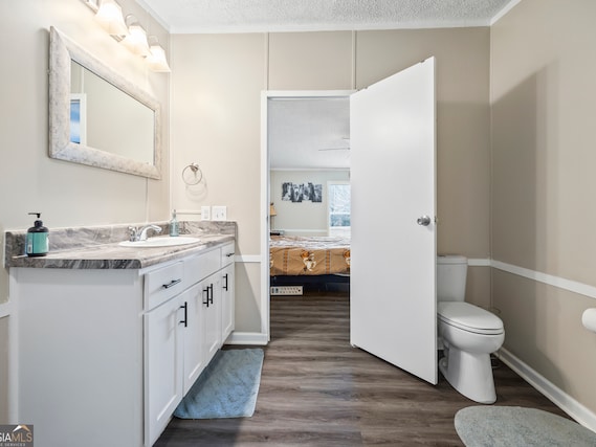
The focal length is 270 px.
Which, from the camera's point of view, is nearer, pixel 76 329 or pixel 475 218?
pixel 76 329

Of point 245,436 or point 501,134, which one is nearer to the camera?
point 245,436

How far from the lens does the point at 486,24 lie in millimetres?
2166

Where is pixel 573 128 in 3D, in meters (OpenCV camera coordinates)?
(1.51, -0.52, 1.48)

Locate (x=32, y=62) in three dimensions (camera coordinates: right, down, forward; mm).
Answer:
(-1178, -718, 1236)

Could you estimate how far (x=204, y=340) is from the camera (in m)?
1.68

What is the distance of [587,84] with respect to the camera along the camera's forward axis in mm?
1407

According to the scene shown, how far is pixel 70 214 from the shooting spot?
143 centimetres

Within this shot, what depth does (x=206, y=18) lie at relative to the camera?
2.21m

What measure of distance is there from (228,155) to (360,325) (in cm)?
176

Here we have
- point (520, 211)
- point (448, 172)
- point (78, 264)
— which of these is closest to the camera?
point (78, 264)

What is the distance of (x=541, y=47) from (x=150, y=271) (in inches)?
101

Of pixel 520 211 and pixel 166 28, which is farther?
pixel 166 28

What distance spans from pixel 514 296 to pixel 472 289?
0.30 meters

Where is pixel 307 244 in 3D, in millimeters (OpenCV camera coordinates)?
(151, 327, 4272)

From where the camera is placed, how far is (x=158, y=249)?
4.48 feet

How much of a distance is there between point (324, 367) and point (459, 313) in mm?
972

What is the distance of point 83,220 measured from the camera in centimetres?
150

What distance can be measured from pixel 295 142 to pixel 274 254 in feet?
7.77

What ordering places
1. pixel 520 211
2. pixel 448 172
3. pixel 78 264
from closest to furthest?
1. pixel 78 264
2. pixel 520 211
3. pixel 448 172

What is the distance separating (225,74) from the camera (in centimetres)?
232

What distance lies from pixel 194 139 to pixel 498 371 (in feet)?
9.55

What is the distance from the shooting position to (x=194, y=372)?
153 cm
